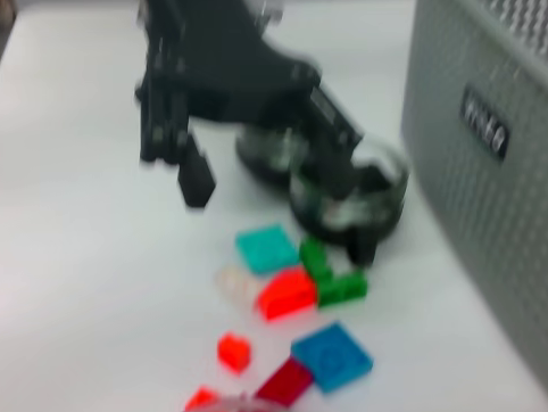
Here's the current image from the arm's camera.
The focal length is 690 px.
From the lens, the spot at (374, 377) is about 36.8 cm away.
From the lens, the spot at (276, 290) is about 39.4 cm away.
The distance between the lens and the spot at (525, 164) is 33.9 cm.
